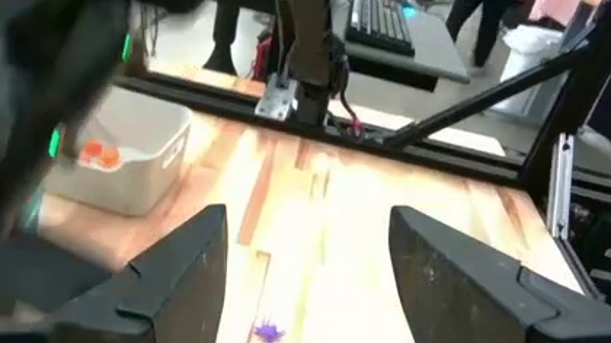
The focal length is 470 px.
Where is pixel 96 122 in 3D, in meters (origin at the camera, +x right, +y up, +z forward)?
(-0.273, 0.064, 0.593)

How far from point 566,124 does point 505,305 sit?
72.4 cm

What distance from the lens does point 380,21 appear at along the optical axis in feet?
3.73

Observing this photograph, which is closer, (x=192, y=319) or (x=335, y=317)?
(x=192, y=319)

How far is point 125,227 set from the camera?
48.8 cm

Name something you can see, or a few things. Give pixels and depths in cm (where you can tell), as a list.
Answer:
- grey bin (124, 154)
- purple trinket (266, 332): 42.3 cm

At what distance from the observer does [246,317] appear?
43.1 centimetres

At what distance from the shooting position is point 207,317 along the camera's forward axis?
0.281 feet

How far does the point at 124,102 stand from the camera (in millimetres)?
575

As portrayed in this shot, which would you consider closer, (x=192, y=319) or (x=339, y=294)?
(x=192, y=319)

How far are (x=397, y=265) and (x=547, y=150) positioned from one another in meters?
0.70

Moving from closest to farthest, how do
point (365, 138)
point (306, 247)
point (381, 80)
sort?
point (306, 247), point (365, 138), point (381, 80)

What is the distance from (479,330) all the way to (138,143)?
0.58 m

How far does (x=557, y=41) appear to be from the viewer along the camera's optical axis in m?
3.26

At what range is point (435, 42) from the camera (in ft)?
3.84

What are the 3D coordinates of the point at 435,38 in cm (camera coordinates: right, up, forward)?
(33.0, 34.1, 121.3)

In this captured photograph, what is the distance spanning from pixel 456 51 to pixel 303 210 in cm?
75.0

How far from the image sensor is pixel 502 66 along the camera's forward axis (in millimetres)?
3632
